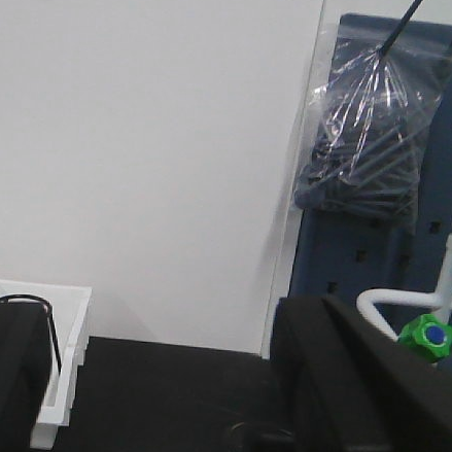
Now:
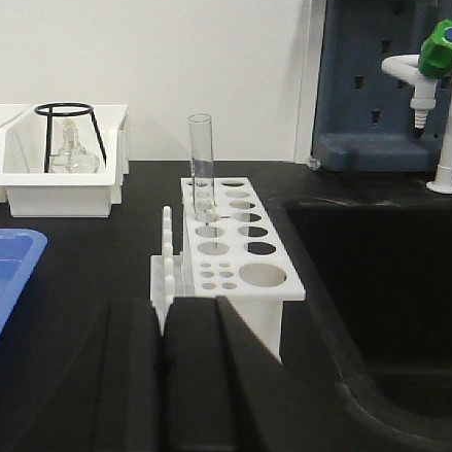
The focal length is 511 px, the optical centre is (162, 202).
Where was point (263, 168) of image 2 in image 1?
[227, 363]
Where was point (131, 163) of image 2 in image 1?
[89, 341]
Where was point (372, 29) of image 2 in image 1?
[347, 239]
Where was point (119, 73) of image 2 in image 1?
[87, 249]
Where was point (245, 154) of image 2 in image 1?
[211, 341]
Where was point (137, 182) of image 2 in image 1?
[92, 381]
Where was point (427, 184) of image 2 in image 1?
hidden
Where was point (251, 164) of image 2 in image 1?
[215, 355]
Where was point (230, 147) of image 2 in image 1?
[196, 333]
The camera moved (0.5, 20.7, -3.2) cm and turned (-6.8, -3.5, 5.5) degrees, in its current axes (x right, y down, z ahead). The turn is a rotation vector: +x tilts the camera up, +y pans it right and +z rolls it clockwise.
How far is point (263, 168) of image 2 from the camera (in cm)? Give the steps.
Match in image 1: (227, 363)
Lens distortion: small
Without the rotation = (227, 363) rotated by (6.8, 3.5, -5.5) degrees = (269, 292)
Shift in y = 292 - 168 = 124 px
Pixels from centre = 292 - 202 = 90 px
Depth = (focal length * move down - pixels from centre * move ahead) / shift = (511 * 20.7 - 90 * (-3.2)) / 124 = (10577.7 - (-288)) / 124 = 10865.7 / 124 = 87.6 cm
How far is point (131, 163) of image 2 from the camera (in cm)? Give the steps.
Match in image 1: (89, 341)
Lens distortion: small
Without the rotation = (89, 341) rotated by (6.8, 3.5, -5.5) degrees = (132, 282)
Shift in y = 282 - 163 = 119 px
Pixels from centre = 282 - 202 = 80 px
Depth = (focal length * move down - pixels from centre * move ahead) / shift = (511 * 20.7 - 80 * (-3.2)) / 119 = (10577.7 - (-256)) / 119 = 10833.7 / 119 = 91.0 cm
